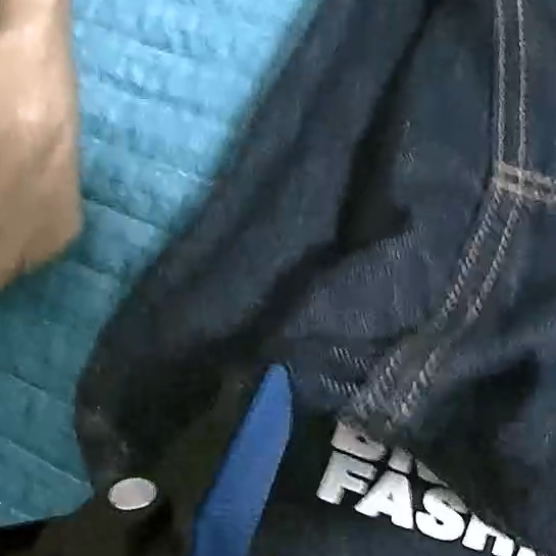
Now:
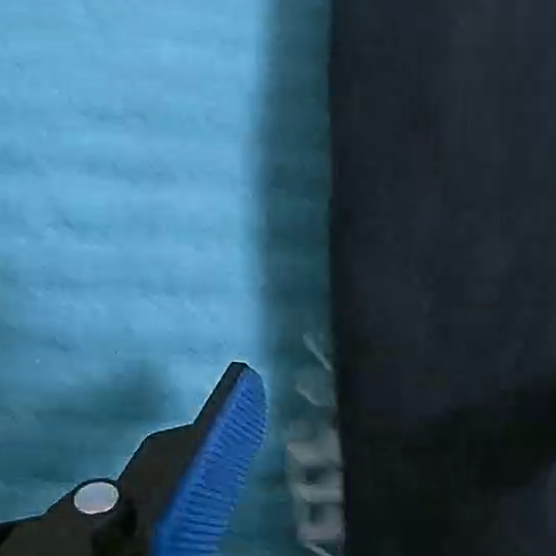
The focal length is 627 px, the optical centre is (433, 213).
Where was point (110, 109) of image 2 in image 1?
out of view
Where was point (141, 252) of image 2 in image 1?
out of view
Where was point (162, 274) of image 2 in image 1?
out of view
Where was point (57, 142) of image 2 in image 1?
out of view
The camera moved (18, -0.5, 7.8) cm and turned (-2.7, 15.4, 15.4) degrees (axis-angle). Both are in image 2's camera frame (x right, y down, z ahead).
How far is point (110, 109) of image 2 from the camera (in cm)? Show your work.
Same point in image 1: out of view, so can't triangulate
Depth by eye ≈ 17.2 cm
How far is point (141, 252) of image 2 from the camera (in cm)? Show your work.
Same point in image 1: out of view, so can't triangulate
Depth by eye ≈ 16.1 cm
